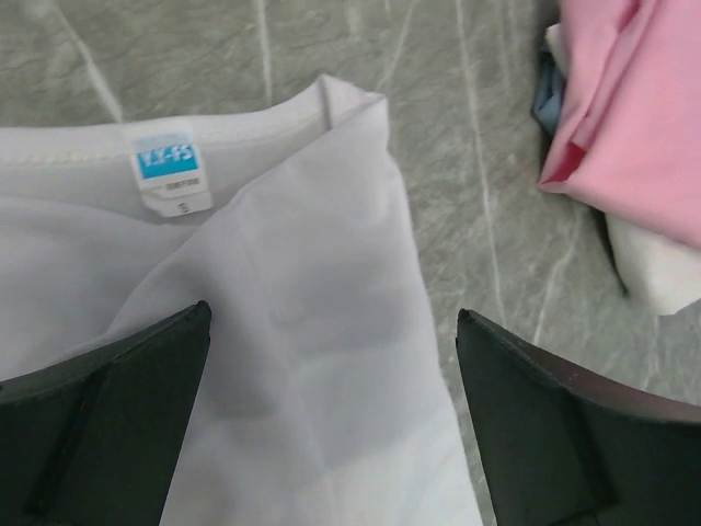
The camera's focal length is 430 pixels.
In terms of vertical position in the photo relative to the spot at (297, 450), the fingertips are further up.
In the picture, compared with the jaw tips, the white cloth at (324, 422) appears lower.
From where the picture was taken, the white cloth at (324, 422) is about 17 centimeters away.
